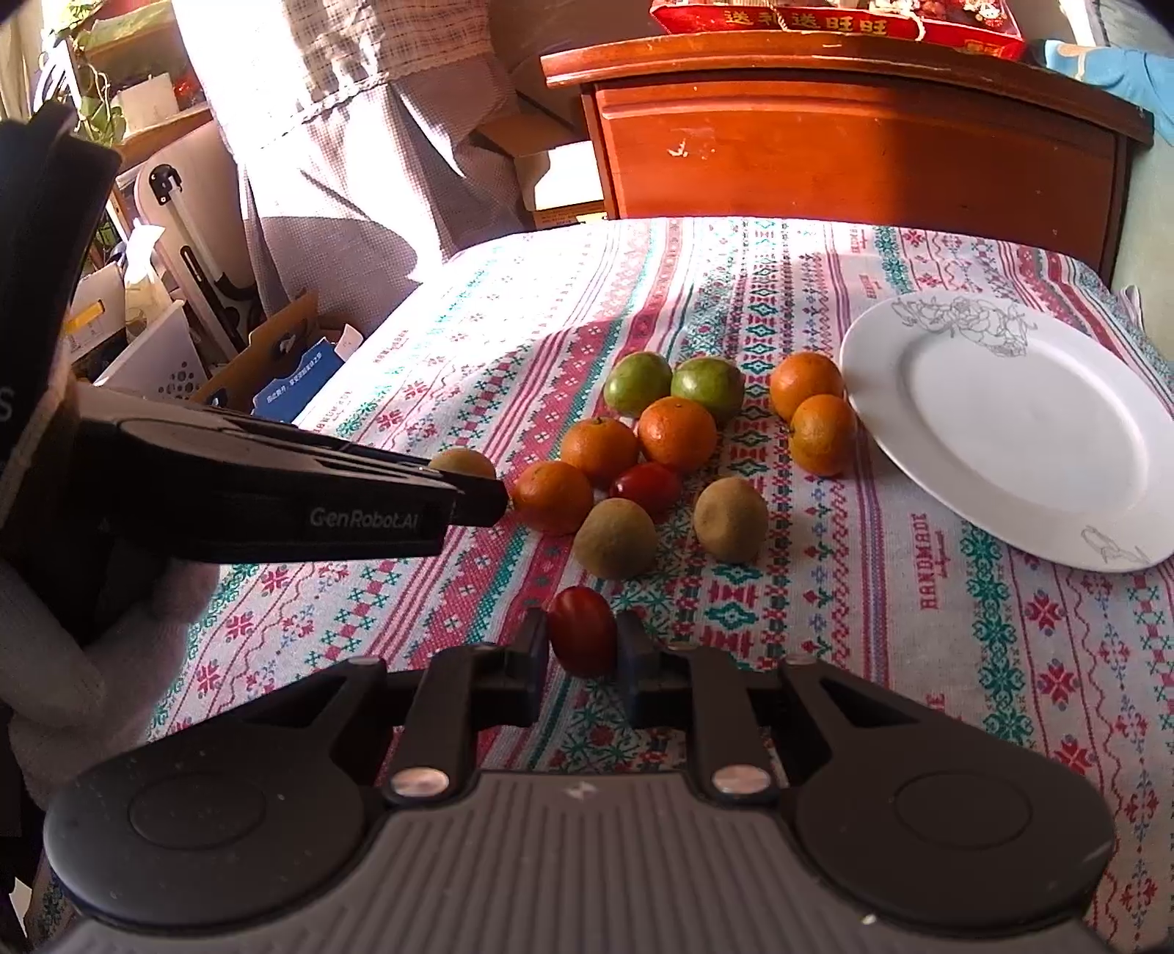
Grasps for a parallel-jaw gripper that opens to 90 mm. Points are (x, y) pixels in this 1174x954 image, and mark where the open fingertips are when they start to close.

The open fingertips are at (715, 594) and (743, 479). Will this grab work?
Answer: Yes

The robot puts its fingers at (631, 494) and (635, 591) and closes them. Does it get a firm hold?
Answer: No

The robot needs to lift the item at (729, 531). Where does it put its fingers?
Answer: [[676, 522], [784, 551]]

